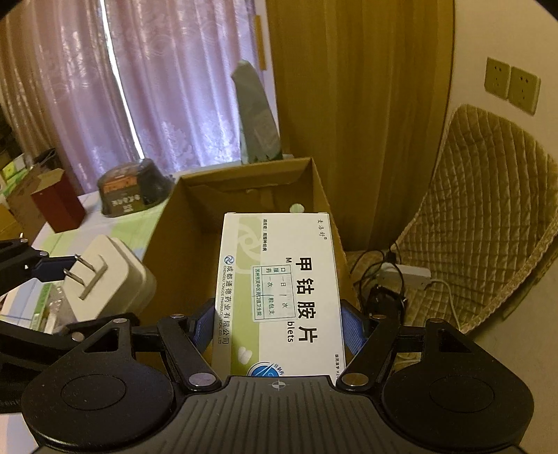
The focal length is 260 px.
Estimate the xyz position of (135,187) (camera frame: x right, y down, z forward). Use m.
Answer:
(-0.326, -0.123, 0.522)

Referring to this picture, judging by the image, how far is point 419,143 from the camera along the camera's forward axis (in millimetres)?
662

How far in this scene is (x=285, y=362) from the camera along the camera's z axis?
11.3cm

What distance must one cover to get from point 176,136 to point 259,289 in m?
1.518

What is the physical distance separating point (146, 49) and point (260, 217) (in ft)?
4.866

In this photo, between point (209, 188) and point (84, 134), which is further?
point (84, 134)

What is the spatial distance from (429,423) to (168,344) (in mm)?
76

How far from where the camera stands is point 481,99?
0.426 m

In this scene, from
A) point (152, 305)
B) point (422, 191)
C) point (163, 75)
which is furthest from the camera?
point (163, 75)

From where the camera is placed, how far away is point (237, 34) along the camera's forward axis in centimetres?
98.9

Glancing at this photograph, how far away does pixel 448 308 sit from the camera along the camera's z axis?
1.941 ft

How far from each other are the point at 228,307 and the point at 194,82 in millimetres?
1444

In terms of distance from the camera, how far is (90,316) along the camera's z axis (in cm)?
12.4

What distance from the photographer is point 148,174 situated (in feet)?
1.742

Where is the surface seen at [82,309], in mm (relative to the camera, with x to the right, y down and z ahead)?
(-124, 43, 127)

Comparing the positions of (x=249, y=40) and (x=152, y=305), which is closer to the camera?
(x=152, y=305)

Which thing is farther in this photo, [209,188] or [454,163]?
[454,163]

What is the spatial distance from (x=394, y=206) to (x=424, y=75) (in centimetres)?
45.3

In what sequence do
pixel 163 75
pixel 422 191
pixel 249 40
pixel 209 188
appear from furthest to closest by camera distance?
pixel 163 75 → pixel 249 40 → pixel 422 191 → pixel 209 188

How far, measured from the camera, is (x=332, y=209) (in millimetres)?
815

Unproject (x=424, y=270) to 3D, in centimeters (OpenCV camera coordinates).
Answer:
(41.9, 8.1, 66.4)

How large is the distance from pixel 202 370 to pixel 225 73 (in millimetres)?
1446

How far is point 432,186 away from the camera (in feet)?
2.093
